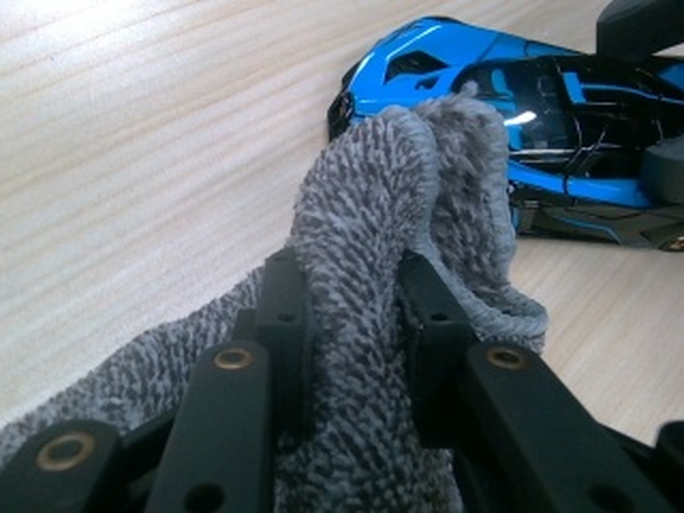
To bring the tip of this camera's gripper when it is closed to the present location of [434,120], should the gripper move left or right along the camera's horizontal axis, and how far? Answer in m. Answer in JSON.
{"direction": "right", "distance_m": 0.018}

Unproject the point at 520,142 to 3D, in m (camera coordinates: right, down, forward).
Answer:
(0.050, -0.032, 0.136)

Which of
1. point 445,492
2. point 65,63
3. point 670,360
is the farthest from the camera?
point 670,360

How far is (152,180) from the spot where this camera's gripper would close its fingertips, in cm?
6.2

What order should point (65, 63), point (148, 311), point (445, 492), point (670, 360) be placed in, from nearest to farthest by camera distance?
point (445, 492) → point (148, 311) → point (65, 63) → point (670, 360)

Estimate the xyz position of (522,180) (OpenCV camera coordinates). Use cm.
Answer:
(4.9, -2.1, 13.2)

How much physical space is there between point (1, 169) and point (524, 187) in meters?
0.142

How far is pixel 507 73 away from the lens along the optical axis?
0.144 metres

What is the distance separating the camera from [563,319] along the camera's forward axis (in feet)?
0.482

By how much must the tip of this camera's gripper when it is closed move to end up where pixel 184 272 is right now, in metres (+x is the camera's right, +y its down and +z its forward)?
(-0.041, -0.002, 0.006)

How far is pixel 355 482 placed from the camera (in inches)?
2.53

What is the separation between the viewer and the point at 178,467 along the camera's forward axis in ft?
0.150

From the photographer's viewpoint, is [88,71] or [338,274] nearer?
[338,274]

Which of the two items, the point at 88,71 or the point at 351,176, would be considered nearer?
the point at 351,176

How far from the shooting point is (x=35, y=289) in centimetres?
10.6

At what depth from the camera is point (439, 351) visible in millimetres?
67

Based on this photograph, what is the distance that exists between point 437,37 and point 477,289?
3.48 inches

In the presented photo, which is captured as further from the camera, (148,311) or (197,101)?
(197,101)

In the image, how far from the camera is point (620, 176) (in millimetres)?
141

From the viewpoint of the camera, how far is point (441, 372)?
0.068 m

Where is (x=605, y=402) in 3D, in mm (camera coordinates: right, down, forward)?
(75, 42, 140)

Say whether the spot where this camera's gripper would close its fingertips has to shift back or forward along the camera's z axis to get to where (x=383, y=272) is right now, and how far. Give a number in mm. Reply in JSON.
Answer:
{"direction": "back", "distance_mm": 36}

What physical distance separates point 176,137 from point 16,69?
0.052 meters

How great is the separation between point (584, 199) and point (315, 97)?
0.288 ft

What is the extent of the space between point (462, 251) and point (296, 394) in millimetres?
48

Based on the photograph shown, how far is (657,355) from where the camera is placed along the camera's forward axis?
152 mm

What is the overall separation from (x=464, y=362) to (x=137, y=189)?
0.327ft
